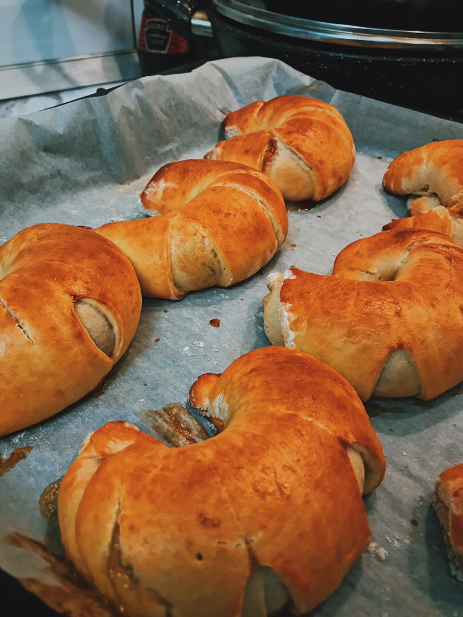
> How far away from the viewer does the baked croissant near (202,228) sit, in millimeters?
405 mm.
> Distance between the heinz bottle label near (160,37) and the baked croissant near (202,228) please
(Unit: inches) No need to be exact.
12 in.
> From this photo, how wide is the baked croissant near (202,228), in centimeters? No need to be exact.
7 cm.
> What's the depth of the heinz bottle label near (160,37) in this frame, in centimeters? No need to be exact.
65 cm.
